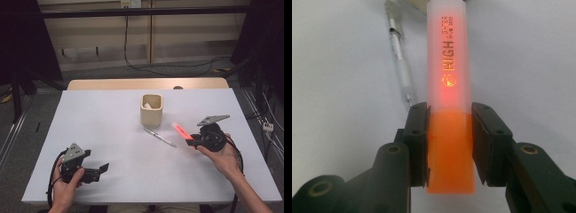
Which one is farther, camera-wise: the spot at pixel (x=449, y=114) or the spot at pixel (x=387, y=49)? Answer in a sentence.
The more distant is the spot at pixel (x=387, y=49).
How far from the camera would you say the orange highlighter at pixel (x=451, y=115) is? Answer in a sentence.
It's roughly 83 millimeters from the lens.
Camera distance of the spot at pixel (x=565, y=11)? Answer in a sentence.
The depth is 204 millimeters.
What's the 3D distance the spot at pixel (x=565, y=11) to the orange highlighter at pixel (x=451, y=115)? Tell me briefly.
approx 208 millimeters
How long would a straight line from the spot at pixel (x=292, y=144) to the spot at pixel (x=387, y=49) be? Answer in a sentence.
That's roughly 122 millimeters.
